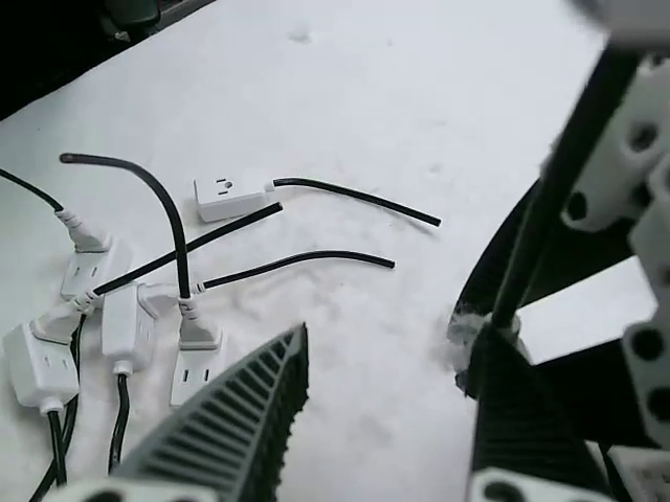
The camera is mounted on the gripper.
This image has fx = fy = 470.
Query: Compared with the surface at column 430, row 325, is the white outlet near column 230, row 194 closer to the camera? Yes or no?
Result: No
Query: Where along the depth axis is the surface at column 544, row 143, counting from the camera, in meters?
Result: The surface at column 544, row 143 sits about 0.336 meters away.
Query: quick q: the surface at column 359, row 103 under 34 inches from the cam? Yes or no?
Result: Yes
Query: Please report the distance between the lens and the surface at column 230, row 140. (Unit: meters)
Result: Around 0.351 meters.
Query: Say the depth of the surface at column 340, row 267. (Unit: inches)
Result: The depth is 11.7 inches.
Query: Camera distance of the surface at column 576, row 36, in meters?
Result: Maybe 0.385 meters.
